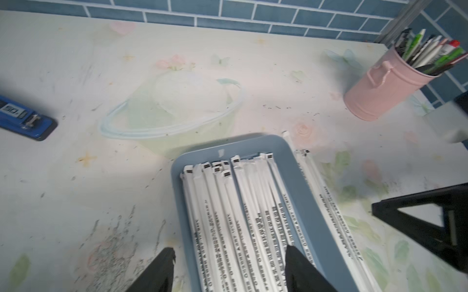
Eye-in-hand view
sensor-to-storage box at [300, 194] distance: 25 cm
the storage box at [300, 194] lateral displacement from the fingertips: 11 cm right
